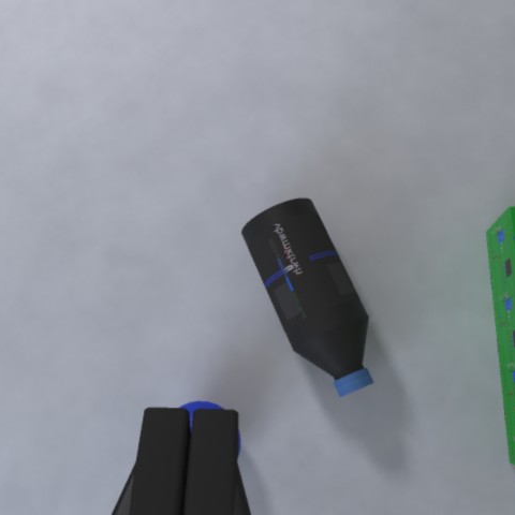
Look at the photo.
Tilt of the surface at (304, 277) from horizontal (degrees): 4
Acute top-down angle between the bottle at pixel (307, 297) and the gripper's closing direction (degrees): 66
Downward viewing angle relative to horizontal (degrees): 75
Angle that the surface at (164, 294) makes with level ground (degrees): 0
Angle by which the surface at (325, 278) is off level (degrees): 23
